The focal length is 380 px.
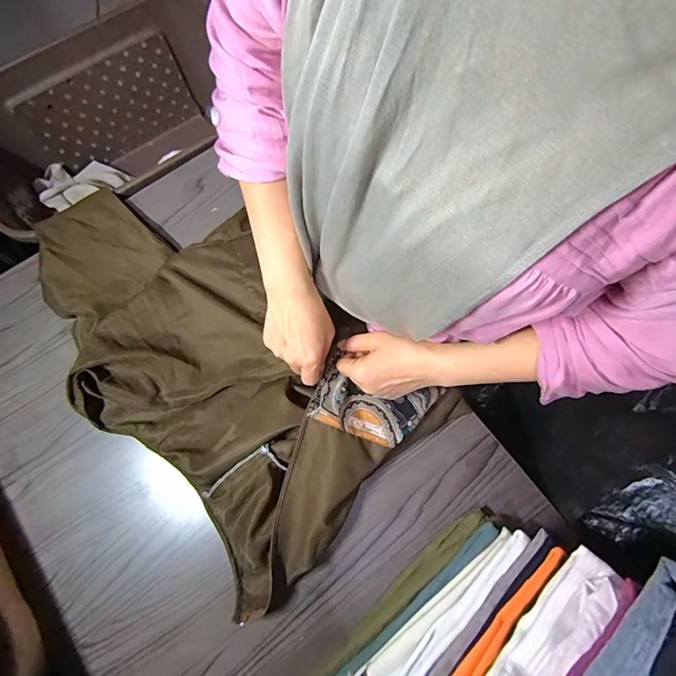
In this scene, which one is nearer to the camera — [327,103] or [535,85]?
[535,85]

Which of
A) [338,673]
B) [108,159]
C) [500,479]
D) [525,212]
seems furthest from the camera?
[108,159]

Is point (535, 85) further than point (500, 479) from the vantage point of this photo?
No

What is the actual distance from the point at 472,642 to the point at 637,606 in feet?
0.518

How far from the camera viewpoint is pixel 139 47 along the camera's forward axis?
0.807m

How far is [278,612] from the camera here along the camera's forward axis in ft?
1.547

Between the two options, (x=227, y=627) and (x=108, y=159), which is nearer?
(x=227, y=627)

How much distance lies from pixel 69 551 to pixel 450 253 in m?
0.593

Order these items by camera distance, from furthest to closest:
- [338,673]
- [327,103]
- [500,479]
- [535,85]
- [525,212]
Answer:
1. [500,479]
2. [338,673]
3. [327,103]
4. [525,212]
5. [535,85]

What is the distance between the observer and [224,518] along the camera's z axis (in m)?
0.492

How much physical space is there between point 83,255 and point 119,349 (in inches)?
7.00

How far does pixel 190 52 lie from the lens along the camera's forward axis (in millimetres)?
865

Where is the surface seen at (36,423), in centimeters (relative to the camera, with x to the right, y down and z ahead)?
(-42.4, 12.1, 53.4)

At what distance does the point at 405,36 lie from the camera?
166mm

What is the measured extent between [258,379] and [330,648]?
0.335 meters

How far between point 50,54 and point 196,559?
3.130 ft

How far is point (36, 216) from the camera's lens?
77.9cm

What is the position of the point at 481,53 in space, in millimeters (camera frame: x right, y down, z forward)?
(61, -120, 161)

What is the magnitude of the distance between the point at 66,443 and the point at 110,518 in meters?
0.123

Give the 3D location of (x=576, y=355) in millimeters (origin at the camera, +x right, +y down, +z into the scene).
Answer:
(213, 16, 339)

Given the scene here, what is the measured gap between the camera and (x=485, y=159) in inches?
7.34

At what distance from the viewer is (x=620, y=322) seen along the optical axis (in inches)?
11.83

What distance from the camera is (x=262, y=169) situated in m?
0.350
